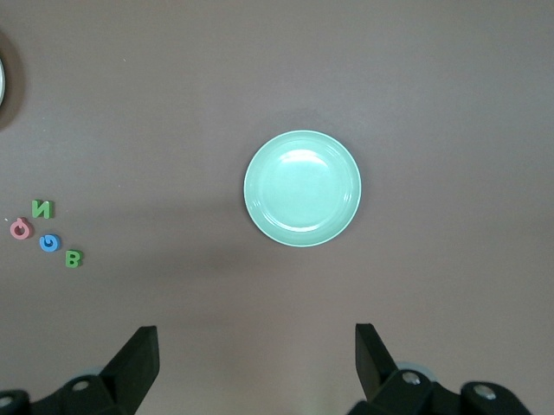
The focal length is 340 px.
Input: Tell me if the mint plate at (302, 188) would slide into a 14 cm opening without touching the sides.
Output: no
